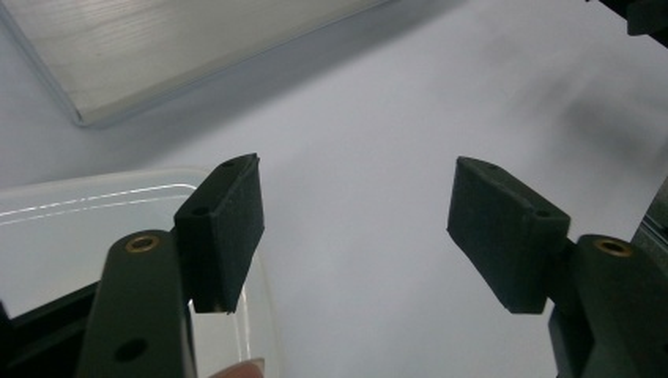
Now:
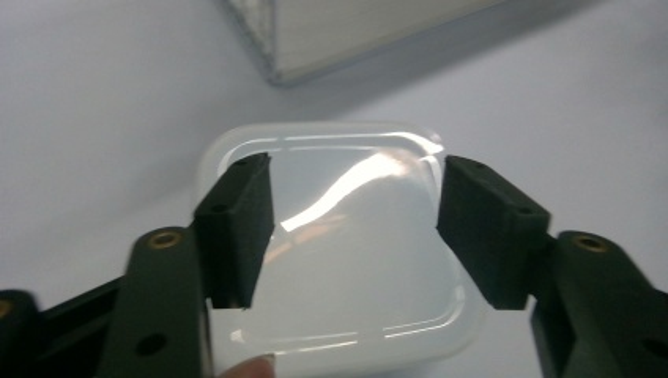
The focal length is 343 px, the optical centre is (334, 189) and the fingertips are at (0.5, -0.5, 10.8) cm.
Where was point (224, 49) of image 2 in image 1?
[13, 89]
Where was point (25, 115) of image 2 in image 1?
out of view
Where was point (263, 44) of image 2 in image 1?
[59, 82]
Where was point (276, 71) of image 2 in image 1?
[77, 112]
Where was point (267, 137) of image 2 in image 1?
[64, 199]
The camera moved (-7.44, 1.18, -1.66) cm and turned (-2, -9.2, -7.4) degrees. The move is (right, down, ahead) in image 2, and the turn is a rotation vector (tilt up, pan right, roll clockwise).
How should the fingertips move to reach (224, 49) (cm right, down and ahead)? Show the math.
Same point in image 1: (13, 89)
Lens distortion: small
Without the rotation = (13, 89) rotated by (2, 9.2, 7.4) degrees = (114, 56)
Parallax in x = 114 - 224 = -110 px
Pixels from centre = 114 - 334 = -220 px
Depth = (focal length * move right - pixels from centre * move ahead) / parallax = (343 * (-7.44) - (-220) * (-1.66)) / (-110) = (-2551.92 - 365.2) / (-110) = -2917.12 / (-110) = 26.5 cm
Right of the camera = (x - centre x) * depth / focal length = (224 - 334) * 26.5 / 343 = -8.5 cm
Down from the camera = (y - centre y) * depth / focal length = (49 - 189) * 26.5 / 343 = -10.8 cm
From the fingertips = (right, down, depth) - fingertips = (-8.5, -10.8, 26.5) - (0.5, -0.5, 10.8) = (-9.0, -10.3, 15.7) cm
If I closed now, would that point be between the fingertips? no
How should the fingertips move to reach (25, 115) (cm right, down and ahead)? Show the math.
Same point in image 1: out of view, so can't triangulate
Depth: about 21.9 cm
Right of the camera: about -19.9 cm
Down from the camera: about -4.8 cm
From the fingertips = (right, down, depth) - fingertips = (-19.9, -4.8, 21.9) - (0.5, -0.5, 10.8) = (-20.4, -4.3, 11.1) cm
If I closed now, would that point be between the fingertips? no
